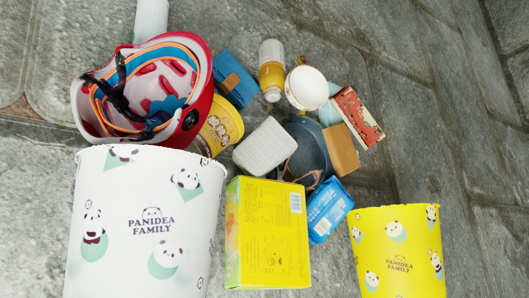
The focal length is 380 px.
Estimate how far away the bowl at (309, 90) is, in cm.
92.5
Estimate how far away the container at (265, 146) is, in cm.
81.6
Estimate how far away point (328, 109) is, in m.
1.063
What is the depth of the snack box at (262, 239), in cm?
75.5
